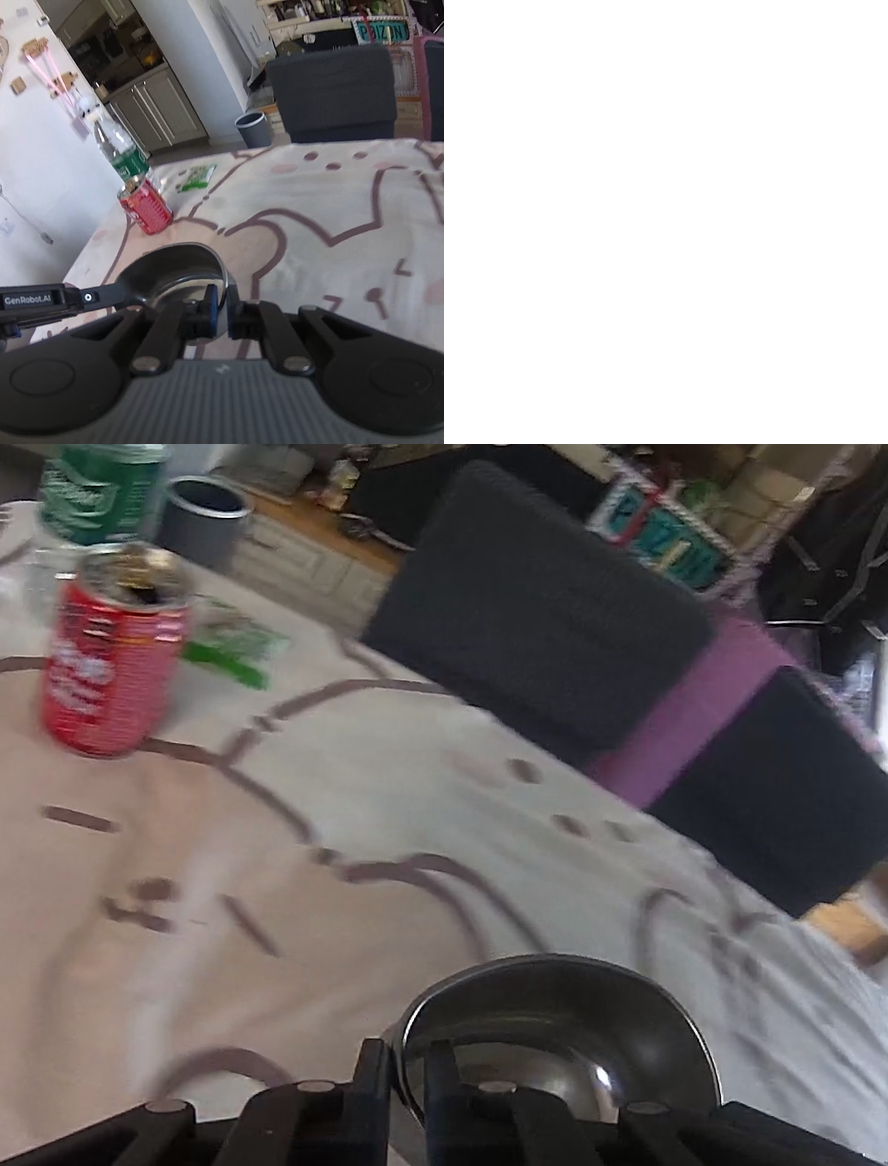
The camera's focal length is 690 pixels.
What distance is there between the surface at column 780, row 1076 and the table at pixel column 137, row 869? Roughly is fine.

Approx. 0.46 m.

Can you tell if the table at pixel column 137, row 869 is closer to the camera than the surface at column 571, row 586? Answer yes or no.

Yes.

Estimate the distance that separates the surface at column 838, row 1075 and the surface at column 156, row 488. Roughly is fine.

Approx. 0.66 m.

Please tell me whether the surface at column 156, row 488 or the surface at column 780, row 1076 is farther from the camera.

The surface at column 780, row 1076.

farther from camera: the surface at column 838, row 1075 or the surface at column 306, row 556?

The surface at column 306, row 556.

